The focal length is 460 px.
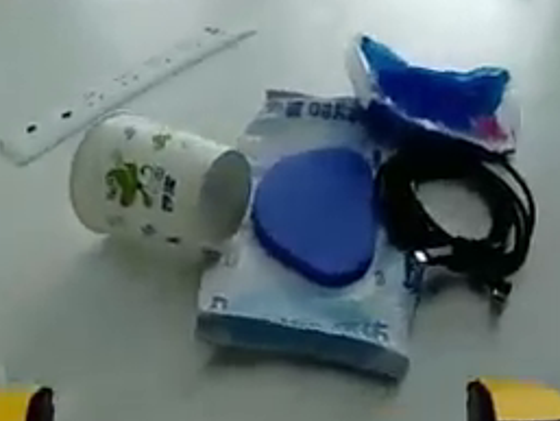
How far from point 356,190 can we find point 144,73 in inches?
9.64

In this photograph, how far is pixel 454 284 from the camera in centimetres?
25.2

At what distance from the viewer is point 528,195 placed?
0.275 meters

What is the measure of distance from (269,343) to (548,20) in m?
0.659

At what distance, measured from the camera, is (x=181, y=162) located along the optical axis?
0.215 m

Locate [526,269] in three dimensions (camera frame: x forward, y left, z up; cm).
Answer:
(25.9, -15.5, -3.7)

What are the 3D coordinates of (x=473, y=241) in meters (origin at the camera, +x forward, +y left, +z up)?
(0.250, -0.112, -0.018)

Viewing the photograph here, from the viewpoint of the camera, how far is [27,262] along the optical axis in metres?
0.255

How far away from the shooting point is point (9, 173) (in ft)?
1.025

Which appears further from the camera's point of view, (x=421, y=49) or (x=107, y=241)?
(x=421, y=49)

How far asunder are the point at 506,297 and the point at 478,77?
179 millimetres

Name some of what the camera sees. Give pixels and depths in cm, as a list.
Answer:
- power strip (131, 90): 38.9 cm

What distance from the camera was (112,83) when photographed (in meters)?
0.399

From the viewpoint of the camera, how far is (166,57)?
433mm

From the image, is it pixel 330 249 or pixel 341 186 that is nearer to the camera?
pixel 330 249

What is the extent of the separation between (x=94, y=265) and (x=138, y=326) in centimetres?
5.3

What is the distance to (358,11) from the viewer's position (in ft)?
1.736

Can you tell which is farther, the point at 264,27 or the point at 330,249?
the point at 264,27
